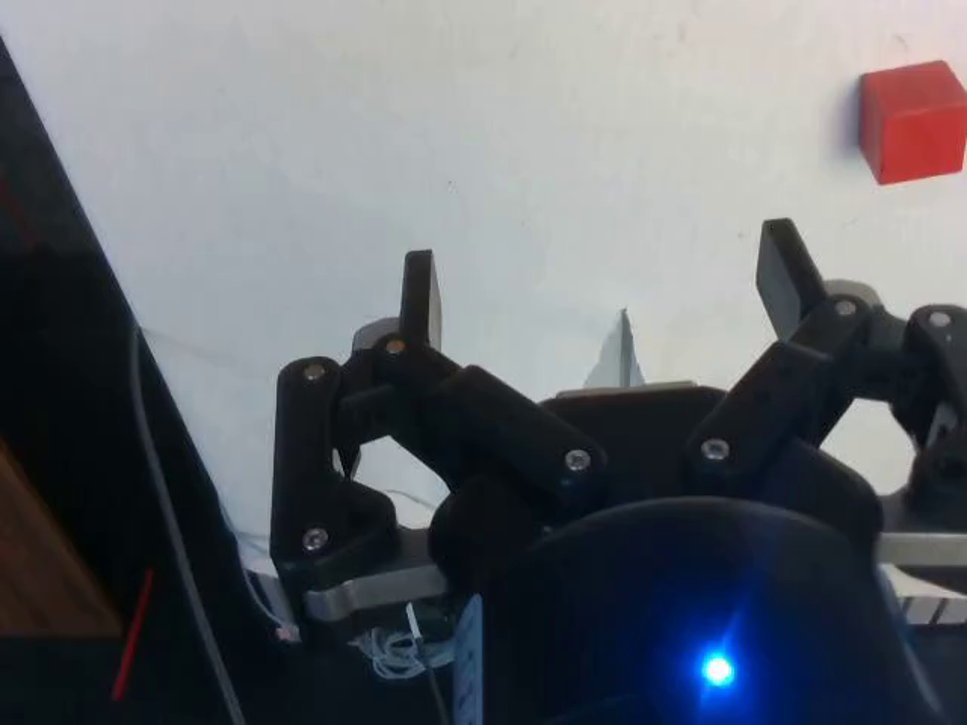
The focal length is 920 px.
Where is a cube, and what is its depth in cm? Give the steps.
Position in the image: (914, 123)
Opposite edges: (900, 66), (919, 178)
Size in pixels = sqrt((919 - 900)^2 + (178 - 66)^2) = 114 px
Physical size: about 6.7 cm
Depth = focal length * physical size / size in pixels = 920 * 6.7 / 114 = 54.1 cm
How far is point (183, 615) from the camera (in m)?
1.180
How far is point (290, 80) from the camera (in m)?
0.569
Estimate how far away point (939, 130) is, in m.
0.531
